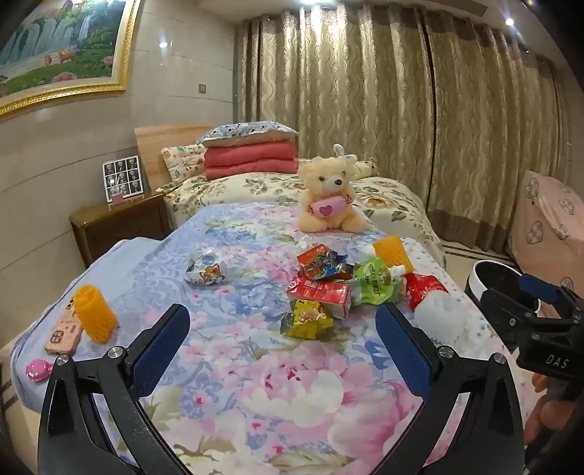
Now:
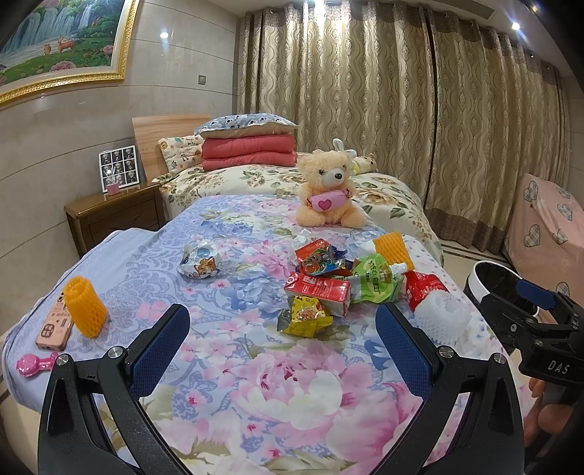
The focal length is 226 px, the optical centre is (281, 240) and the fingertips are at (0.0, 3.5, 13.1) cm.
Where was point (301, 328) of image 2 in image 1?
[303, 330]
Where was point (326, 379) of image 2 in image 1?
[328, 379]
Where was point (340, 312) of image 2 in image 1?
[341, 315]
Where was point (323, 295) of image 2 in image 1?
[324, 298]
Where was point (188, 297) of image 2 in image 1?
[195, 303]
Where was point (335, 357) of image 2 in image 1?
[336, 357]
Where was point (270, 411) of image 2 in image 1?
[274, 409]
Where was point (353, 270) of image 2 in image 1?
[353, 274]
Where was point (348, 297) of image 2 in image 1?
[348, 299]
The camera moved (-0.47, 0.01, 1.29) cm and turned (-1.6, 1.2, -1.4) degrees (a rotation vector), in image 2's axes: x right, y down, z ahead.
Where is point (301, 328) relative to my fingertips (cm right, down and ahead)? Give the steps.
Match in image 1: (303, 330)
Lens distortion: small
Without the rotation = (303, 330) rotated by (1.6, -1.2, 1.4) degrees = (296, 323)
Disparity in x = 296 - 301 = -5 px, too small to triangulate
Estimated depth: about 25.3 cm
Right of the camera: about 2.4 cm
Down from the camera: about 10.5 cm
From the fingertips = (right, down, depth) - fingertips = (2.4, 10.5, 25.3) - (0.0, 3.5, 13.1) = (2.4, 7.0, 12.2) cm
Between the fingers? no
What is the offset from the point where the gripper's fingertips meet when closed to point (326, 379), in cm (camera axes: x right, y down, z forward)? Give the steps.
Match in image 1: (328, 379)
Lens distortion: too large to triangulate
Estimated depth: about 20.8 cm
Right of the camera: about 4.9 cm
Down from the camera: about 15.2 cm
From the fingertips = (right, down, depth) - fingertips = (4.9, 15.2, 20.8) - (0.0, 3.5, 13.1) = (4.9, 11.7, 7.7) cm
Between the fingers? no
